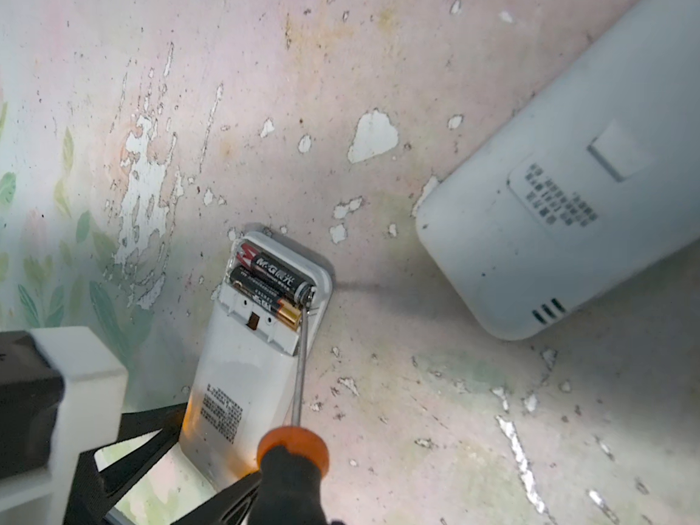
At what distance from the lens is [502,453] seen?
156 mm

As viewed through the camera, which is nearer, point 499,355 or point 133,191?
point 499,355

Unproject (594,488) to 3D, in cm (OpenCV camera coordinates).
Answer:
(7.8, 6.9, 14.4)

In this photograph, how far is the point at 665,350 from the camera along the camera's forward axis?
0.138m

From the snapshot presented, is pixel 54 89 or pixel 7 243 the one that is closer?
pixel 54 89

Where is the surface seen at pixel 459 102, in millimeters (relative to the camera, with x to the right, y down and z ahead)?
(36, -51, 162)

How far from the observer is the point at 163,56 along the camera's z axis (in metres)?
0.230

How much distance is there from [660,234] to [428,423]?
92 mm

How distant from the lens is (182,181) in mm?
227

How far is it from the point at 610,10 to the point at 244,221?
0.149 metres

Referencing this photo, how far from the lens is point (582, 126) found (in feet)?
0.433

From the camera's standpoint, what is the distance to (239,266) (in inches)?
7.62

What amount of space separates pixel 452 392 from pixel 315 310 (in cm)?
6.4

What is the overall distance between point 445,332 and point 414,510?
0.072 meters

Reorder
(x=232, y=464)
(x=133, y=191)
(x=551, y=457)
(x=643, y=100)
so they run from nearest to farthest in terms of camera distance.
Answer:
1. (x=643, y=100)
2. (x=551, y=457)
3. (x=232, y=464)
4. (x=133, y=191)

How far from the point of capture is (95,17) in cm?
25.8

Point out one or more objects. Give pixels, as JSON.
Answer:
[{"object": "screwdriver", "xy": [295, 463]}]

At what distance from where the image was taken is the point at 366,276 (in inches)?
7.01
